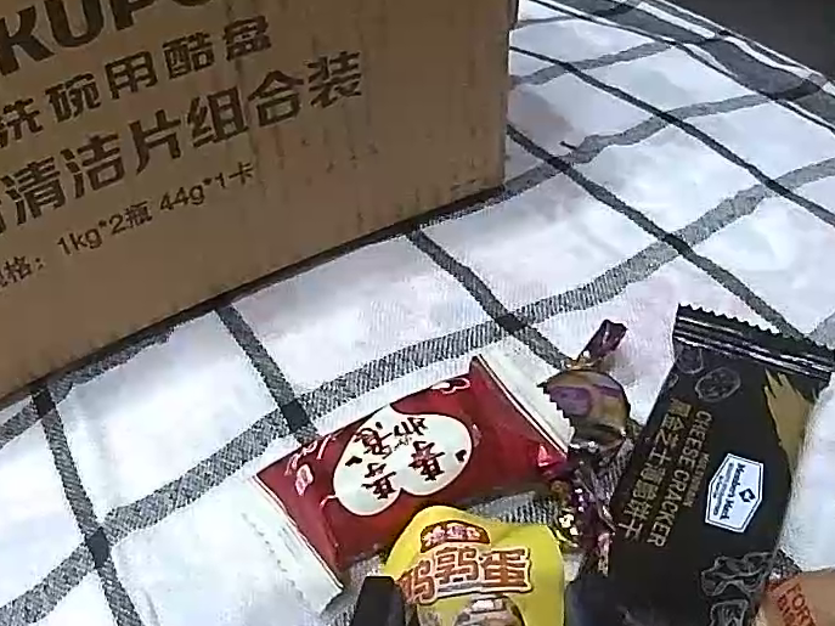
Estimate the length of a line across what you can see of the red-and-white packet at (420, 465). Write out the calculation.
True size ≈ 6.6 cm
Endpoints: (271, 547), (548, 397)
Size in the image = √((548 - 271)² + (547 - 397)²) = 315 px
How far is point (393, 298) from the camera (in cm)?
19.8
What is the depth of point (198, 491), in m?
0.158
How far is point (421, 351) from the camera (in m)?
0.186
